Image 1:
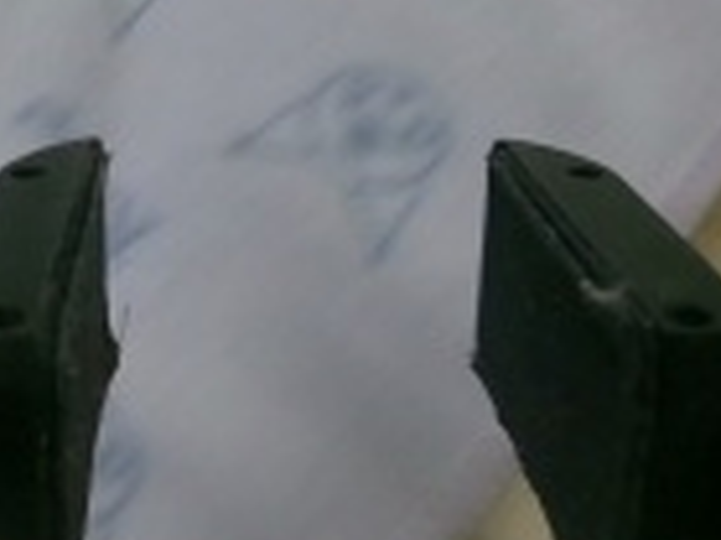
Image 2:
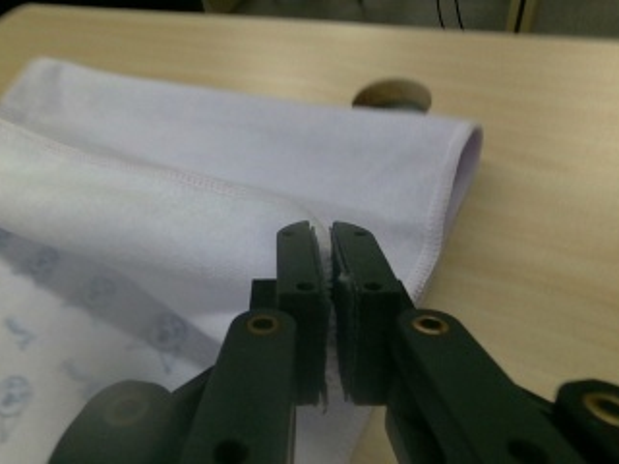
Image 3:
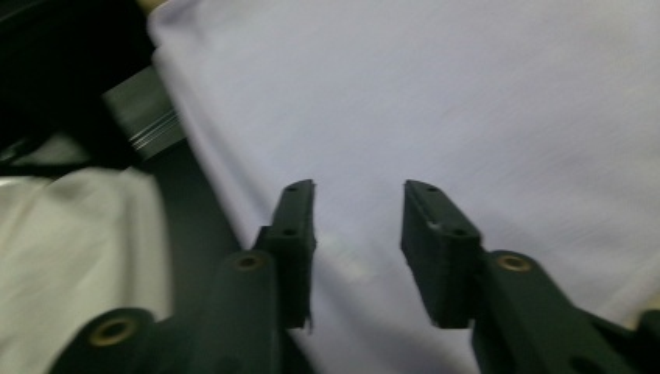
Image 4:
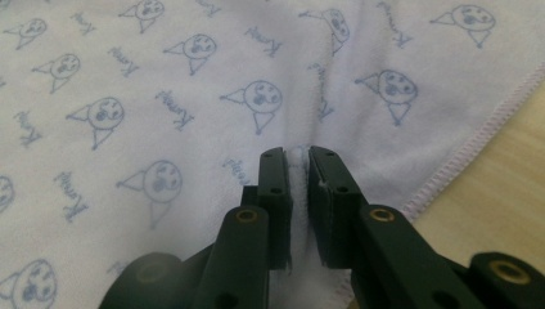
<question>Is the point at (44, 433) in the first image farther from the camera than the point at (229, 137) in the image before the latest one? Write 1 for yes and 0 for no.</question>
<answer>0</answer>
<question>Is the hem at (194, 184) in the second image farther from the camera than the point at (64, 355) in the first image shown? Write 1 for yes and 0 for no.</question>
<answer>1</answer>
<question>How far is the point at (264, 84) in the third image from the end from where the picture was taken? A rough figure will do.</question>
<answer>about 31 cm</answer>
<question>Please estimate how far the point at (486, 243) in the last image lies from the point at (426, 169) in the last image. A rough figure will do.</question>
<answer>about 3 cm</answer>
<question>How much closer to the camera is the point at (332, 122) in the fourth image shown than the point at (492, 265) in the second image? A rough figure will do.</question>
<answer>8 cm</answer>
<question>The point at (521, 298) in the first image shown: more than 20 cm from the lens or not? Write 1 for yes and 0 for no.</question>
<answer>0</answer>
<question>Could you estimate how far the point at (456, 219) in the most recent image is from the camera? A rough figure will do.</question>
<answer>about 9 cm</answer>
